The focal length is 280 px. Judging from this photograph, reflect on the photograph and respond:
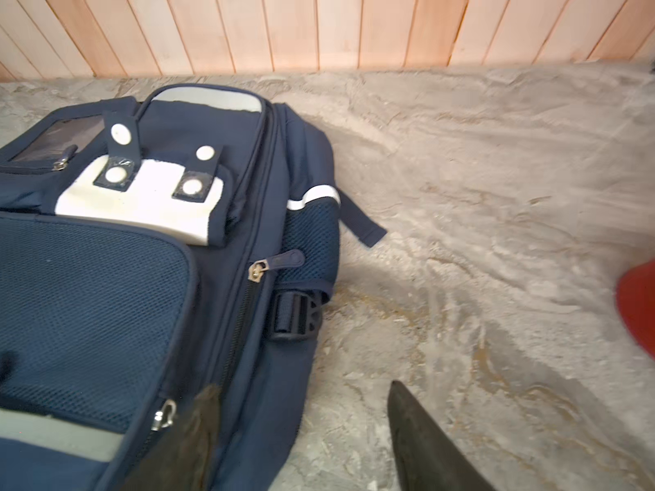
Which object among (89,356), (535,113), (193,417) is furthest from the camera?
(535,113)

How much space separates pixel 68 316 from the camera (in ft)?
0.461

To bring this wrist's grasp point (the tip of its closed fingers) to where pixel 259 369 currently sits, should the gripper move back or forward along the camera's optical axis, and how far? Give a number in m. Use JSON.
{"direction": "forward", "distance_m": 0.075}

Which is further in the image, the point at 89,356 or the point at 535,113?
the point at 535,113

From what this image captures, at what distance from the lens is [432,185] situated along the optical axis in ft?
1.013

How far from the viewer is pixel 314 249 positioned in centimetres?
21.5

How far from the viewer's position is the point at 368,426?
0.208 m

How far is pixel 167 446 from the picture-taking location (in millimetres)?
64

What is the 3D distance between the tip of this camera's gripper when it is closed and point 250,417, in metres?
0.081

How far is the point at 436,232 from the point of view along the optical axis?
0.928 ft

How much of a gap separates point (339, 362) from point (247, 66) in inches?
18.32

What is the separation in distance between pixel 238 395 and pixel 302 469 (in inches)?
3.39

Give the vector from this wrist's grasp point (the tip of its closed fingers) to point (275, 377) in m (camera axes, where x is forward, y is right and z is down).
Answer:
(0.075, -0.023, 0.028)

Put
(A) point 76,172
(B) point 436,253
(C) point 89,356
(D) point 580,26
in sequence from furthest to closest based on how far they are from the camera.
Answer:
(D) point 580,26 > (B) point 436,253 > (A) point 76,172 > (C) point 89,356

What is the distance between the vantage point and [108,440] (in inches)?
4.61

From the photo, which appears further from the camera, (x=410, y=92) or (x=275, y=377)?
(x=410, y=92)

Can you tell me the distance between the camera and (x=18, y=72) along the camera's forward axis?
1.558 ft

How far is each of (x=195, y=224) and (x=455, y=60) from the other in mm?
456

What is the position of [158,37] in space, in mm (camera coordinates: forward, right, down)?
(422, -279, -321)

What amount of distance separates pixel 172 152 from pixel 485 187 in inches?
12.15

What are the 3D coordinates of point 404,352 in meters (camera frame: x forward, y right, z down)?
(0.232, 0.061, 0.081)

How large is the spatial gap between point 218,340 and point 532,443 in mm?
222

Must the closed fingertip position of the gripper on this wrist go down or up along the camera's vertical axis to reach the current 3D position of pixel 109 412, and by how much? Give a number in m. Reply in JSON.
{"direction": "down", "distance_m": 0.025}

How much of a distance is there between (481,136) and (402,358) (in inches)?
10.36

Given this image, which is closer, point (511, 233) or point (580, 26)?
point (511, 233)

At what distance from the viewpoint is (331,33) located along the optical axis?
1.352 feet

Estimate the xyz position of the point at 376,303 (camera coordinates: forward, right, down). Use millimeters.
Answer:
(251, 42, 48)
